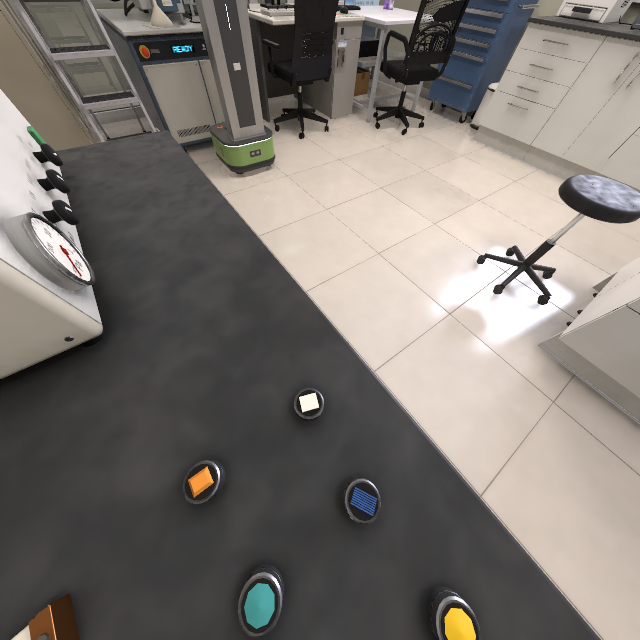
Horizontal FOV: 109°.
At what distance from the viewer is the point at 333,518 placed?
161 mm

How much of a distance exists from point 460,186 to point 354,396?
259.6 cm

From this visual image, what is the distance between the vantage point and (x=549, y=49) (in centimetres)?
189.3

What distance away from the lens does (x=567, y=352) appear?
3.708ft

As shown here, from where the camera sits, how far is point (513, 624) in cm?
13.8

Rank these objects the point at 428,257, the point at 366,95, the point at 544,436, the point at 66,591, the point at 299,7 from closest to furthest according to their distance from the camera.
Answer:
the point at 66,591, the point at 544,436, the point at 428,257, the point at 299,7, the point at 366,95

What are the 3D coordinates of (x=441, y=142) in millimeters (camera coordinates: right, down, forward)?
(1377, -2012, 2559)

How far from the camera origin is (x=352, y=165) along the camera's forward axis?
219.6cm

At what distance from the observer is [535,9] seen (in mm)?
2246

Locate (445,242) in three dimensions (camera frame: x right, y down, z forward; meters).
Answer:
(0.917, -0.566, 1.650)

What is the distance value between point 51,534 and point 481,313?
5.380 ft

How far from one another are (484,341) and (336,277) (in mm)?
902

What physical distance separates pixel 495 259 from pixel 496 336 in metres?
0.56

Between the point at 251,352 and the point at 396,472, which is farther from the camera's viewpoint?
the point at 251,352

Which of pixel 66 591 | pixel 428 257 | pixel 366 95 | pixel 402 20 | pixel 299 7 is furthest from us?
pixel 366 95

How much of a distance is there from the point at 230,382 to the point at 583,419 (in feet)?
5.20

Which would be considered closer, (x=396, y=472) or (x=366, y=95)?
(x=396, y=472)

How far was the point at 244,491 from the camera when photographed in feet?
0.55

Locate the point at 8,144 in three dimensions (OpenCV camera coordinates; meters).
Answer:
(-0.323, -0.182, 0.234)

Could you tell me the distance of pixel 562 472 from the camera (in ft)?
3.03

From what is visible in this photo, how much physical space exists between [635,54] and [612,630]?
329.6 centimetres

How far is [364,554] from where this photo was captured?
0.15 metres

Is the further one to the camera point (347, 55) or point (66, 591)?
point (347, 55)
